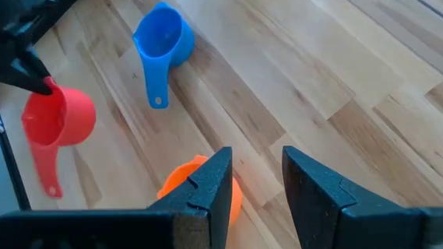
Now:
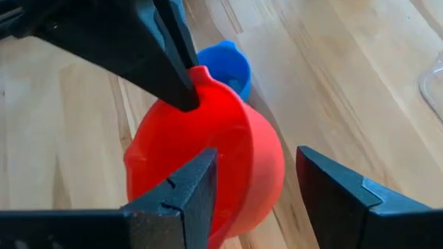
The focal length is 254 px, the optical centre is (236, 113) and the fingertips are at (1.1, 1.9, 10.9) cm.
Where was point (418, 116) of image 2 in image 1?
[334, 7]
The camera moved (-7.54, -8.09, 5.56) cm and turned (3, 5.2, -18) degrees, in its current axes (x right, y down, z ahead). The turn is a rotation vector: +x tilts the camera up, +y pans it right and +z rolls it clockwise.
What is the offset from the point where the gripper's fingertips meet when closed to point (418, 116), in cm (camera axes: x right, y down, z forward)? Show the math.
Same point in image 1: (334, 7)
Lens distortion: small
Corrected for the turn = (334, 7) rotated by (-3, -5.2, 18) degrees = (331, 55)
Parallax in x = 331 - 418 = -87 px
Pixels from centre = 331 - 236 = 95 px
Depth = (focal length * move right - pixels from centre * move ahead) / parallax = (254 * (-7.54) - 95 * 5.56) / (-87) = (-1915.16 - 528.2) / (-87) = -2443.36 / (-87) = 28.1 cm
Right of the camera ≈ 20.4 cm
Down from the camera ≈ 0.3 cm
From the fingertips = (right, down, depth) - fingertips = (20.4, 0.3, 28.1) - (1.1, 1.9, 10.9) = (19.3, -1.6, 17.2) cm
Between the fingers? no
